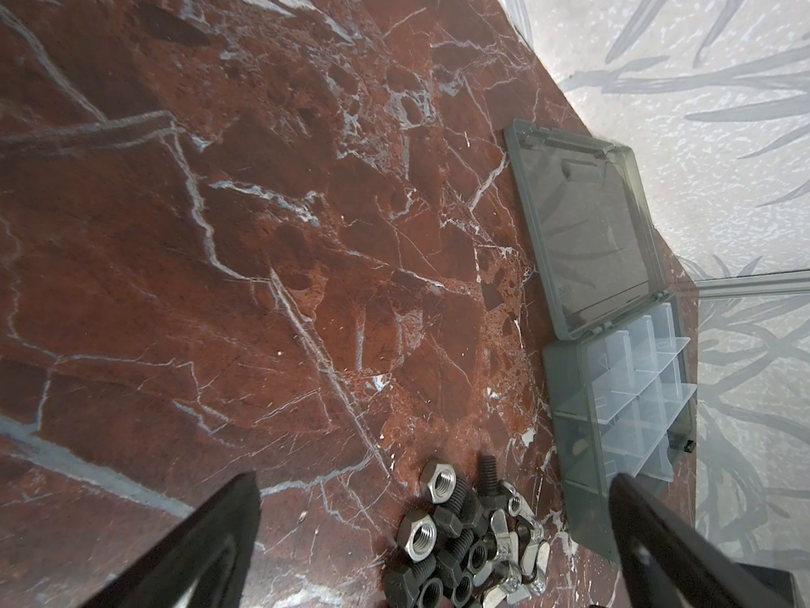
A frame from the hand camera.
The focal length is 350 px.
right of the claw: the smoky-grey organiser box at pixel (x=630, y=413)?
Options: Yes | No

Yes

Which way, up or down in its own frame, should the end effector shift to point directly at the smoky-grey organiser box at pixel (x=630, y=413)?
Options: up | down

down

